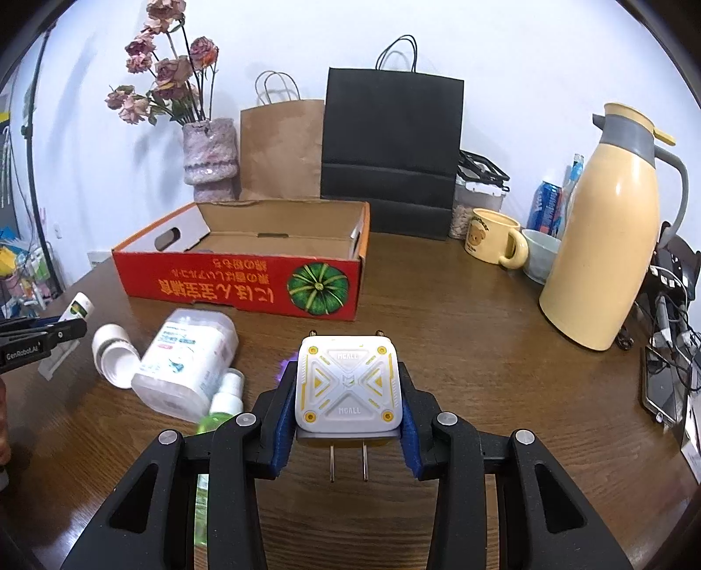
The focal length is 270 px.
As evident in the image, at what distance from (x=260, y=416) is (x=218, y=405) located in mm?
95

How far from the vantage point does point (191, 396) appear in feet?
0.474

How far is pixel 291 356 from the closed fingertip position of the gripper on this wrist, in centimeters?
11.1

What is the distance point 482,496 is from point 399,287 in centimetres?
29.7

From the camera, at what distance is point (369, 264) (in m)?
0.385

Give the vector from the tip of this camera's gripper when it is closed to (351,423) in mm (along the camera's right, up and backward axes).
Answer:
(1, -6, 45)

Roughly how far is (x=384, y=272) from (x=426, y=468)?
0.317 meters

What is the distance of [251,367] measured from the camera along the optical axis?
0.212m

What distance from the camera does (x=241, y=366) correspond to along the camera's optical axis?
212 mm

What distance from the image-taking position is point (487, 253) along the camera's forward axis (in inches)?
16.25

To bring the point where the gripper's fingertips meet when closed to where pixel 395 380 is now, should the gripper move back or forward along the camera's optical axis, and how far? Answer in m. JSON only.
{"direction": "back", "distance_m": 0.035}

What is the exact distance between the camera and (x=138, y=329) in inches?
9.24

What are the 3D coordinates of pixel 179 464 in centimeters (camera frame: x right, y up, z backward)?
(-4.6, -4.6, -5.3)

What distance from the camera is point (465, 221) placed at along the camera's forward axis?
18.81 inches

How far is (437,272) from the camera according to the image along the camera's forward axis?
0.373 meters

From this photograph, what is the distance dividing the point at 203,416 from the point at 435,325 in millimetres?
233

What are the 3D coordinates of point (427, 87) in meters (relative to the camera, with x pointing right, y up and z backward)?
(0.142, 0.369, -0.349)

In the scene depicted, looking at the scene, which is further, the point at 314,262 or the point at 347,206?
the point at 347,206

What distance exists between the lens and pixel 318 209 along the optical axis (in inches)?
16.78

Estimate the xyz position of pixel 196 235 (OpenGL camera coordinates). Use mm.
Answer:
(-270, 113, -425)

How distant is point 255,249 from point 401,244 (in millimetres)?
247

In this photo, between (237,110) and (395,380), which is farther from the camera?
(237,110)

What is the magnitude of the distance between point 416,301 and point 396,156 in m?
0.284

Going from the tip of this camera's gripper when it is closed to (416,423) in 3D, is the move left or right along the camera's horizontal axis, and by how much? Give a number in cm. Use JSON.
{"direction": "right", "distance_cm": 2.1}

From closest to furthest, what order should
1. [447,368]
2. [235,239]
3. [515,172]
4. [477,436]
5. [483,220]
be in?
[477,436] < [447,368] < [483,220] < [235,239] < [515,172]

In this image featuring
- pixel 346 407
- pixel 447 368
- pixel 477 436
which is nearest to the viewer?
pixel 477 436

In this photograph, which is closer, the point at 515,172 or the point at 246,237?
the point at 246,237
